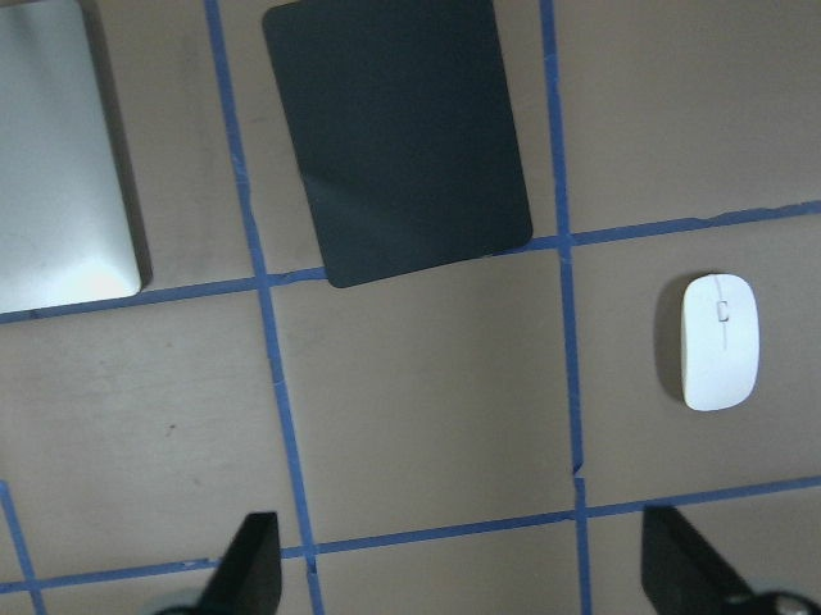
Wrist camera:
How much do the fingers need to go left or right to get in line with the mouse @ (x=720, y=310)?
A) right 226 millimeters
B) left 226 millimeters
A) right 226 millimeters
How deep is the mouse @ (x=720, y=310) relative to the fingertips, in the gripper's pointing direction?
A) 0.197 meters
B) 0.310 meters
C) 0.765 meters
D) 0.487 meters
B) 0.310 meters
